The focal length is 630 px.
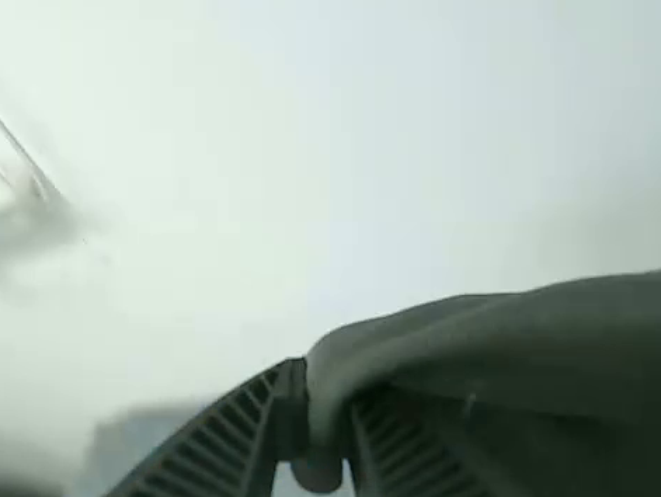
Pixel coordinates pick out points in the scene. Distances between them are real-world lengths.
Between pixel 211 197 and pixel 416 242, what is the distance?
0.555 feet

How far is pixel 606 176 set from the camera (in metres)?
0.471

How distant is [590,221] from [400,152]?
6.40 inches

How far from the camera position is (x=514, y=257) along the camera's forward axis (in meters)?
0.521

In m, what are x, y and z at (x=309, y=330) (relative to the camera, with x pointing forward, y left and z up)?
(0.588, 0.020, -0.077)

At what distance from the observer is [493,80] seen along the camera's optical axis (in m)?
0.431

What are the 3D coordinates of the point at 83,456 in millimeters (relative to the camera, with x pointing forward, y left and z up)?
(734, 284, -240)

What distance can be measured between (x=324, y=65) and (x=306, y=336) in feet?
0.855

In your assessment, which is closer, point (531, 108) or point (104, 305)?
point (531, 108)

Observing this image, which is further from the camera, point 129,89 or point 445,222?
point 445,222

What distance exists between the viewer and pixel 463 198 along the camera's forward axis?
490 mm

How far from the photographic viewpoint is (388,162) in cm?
47.6

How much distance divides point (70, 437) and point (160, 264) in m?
0.291

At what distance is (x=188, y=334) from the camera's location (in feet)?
1.979

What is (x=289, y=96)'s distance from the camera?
45.0 centimetres

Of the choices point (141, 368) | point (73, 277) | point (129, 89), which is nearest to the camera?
point (129, 89)

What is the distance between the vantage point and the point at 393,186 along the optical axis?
1.601ft
